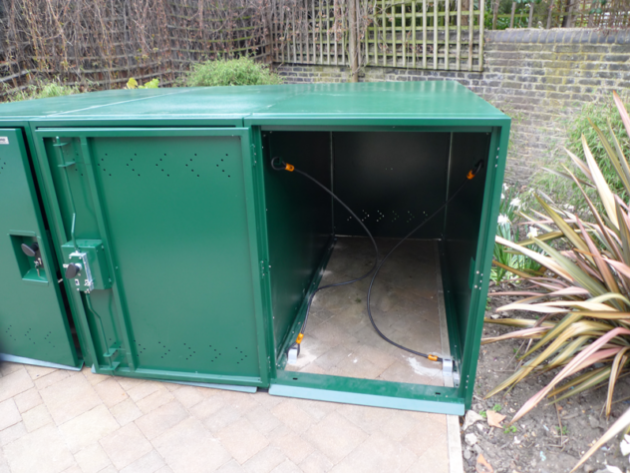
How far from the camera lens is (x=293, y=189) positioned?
288cm

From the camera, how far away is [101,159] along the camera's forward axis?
2.09m

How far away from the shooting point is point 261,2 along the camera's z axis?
8.38 m

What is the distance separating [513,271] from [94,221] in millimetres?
2442

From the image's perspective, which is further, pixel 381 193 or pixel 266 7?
pixel 266 7

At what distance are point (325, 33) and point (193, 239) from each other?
24.2 ft

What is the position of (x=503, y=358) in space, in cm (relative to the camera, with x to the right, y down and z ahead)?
(112, 72, 254)

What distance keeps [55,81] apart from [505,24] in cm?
816

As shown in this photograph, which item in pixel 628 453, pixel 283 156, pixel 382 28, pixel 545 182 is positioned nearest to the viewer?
pixel 628 453

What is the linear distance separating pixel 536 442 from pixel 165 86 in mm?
7804

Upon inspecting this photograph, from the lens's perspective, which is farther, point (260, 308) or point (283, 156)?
point (283, 156)

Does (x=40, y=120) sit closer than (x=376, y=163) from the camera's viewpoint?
Yes

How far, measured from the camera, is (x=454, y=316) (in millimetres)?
2984

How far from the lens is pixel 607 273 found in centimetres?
219

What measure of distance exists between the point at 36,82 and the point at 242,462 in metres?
6.40

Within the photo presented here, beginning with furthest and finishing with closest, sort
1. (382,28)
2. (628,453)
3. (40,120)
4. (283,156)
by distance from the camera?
(382,28), (283,156), (40,120), (628,453)

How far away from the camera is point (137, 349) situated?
8.09 ft

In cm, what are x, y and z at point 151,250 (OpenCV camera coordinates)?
(-85, 7, 223)

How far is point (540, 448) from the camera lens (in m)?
2.00

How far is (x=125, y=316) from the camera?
2.37m

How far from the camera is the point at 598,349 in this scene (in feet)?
7.00

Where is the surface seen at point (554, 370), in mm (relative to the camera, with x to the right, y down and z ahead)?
(1340, 749, 2398)

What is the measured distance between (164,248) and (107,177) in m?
0.45
